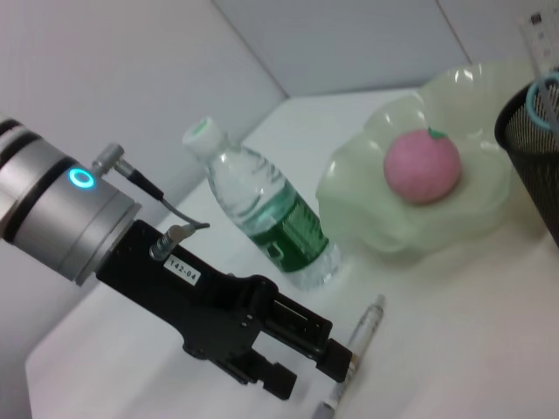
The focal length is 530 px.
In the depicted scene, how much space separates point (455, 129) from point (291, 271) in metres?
0.20

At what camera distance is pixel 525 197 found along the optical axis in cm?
40.2

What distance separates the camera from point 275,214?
43.4 centimetres

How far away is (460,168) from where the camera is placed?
45.0 centimetres

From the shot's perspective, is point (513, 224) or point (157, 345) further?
point (157, 345)

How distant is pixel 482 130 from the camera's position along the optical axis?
0.48 m

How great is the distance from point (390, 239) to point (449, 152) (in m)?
0.09

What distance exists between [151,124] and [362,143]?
0.45 metres

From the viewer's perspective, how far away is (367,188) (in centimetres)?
50.3

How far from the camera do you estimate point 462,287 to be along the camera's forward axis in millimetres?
378

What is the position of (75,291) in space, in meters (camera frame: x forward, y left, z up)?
(0.833, 0.328, -0.125)

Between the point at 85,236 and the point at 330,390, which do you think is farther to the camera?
the point at 330,390

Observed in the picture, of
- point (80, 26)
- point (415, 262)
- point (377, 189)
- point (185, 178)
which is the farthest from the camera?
point (185, 178)

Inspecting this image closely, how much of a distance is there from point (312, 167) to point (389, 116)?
0.17 m

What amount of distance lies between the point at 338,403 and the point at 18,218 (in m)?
0.24

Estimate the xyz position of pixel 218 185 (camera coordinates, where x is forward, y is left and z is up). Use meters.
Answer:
(0.432, 0.054, 0.021)

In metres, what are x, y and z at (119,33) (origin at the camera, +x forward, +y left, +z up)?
(0.803, 0.250, 0.267)

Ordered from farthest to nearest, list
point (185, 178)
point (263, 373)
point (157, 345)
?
point (185, 178)
point (157, 345)
point (263, 373)

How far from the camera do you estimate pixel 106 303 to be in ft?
2.46

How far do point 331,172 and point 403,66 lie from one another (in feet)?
0.73

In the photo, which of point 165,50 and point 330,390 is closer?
point 330,390

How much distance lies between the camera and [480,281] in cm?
37.2

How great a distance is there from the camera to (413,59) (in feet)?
2.05
